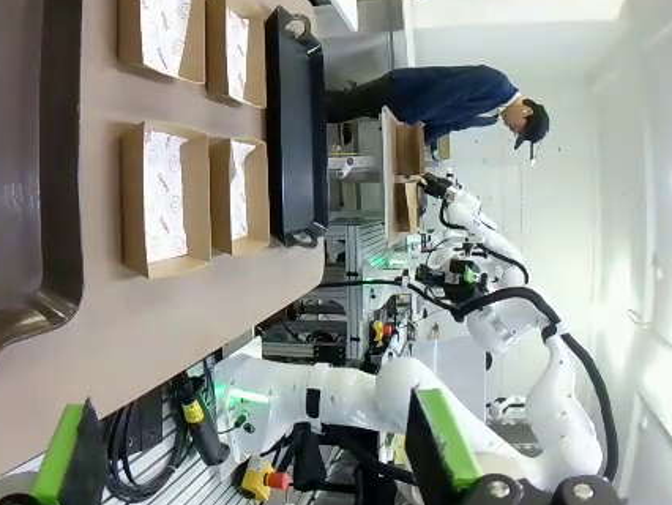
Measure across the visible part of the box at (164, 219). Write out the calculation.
Real size ≈ 15.5 cm
Edge pixels: (163, 123), (166, 274)
Size in the image = √((166 - 163)² + (274 - 123)²) = 151 px
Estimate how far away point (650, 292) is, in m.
3.199
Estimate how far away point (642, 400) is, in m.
3.164
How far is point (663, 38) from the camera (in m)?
2.686
